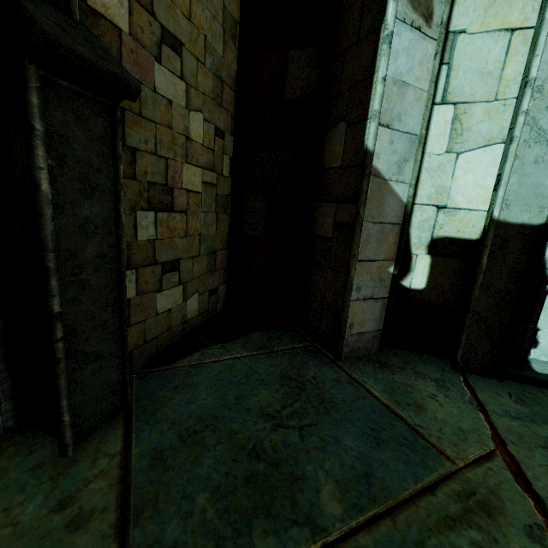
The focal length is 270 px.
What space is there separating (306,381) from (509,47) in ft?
14.8

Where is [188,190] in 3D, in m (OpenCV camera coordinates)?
(-1.07, -1.05, 3.45)

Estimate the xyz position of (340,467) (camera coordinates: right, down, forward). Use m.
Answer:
(0.51, 1.50, 2.12)

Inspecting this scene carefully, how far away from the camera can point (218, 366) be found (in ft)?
10.8

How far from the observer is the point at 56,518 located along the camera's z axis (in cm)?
162

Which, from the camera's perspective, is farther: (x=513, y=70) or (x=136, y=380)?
(x=513, y=70)

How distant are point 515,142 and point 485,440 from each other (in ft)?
10.2

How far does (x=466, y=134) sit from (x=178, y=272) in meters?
4.03

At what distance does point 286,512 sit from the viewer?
1.77m

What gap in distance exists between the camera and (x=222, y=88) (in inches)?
149

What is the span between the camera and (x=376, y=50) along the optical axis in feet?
9.88

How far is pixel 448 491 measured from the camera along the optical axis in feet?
6.57

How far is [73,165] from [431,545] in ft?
10.6

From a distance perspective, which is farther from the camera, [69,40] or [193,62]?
[193,62]

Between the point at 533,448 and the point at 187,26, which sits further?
the point at 187,26

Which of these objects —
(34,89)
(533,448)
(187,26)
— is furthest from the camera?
(187,26)

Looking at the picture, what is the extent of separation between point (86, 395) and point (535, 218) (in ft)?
15.7

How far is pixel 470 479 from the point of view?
6.95ft

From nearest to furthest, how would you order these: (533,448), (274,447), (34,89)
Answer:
1. (34,89)
2. (274,447)
3. (533,448)

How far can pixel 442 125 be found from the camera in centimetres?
350

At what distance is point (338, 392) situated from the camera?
3016 millimetres

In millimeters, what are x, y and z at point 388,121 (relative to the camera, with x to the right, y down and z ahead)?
(1296, -1733, 3107)

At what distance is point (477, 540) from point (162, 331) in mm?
3280
